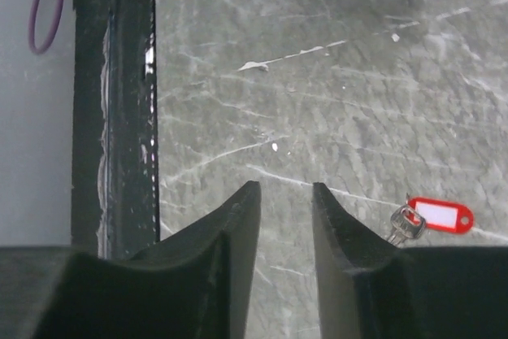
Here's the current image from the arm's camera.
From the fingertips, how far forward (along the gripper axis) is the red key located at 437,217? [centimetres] 5.0 cm
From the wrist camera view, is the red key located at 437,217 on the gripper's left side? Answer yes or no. No
